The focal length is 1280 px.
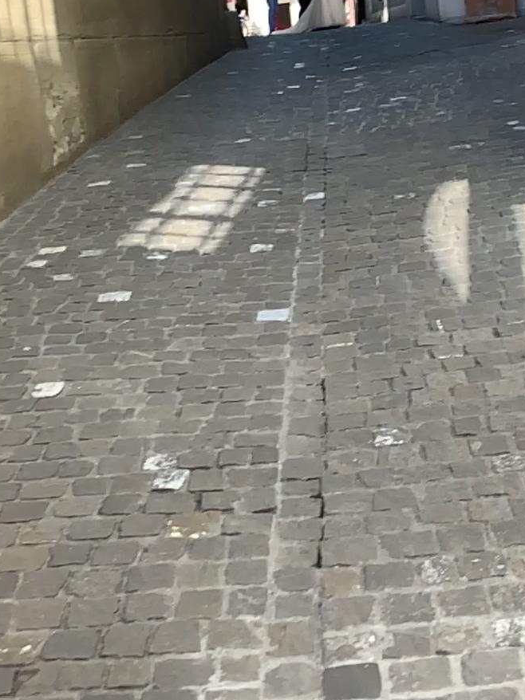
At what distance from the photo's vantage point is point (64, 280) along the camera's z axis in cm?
473

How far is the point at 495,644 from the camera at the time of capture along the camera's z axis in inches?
90.4

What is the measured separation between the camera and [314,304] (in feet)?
13.8

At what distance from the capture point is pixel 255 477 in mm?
3070

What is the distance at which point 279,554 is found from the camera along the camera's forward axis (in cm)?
271

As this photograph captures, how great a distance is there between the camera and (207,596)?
8.49 ft

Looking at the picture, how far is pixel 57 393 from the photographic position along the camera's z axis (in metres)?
3.67

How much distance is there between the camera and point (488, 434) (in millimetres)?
3107

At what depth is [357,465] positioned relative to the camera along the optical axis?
3068mm
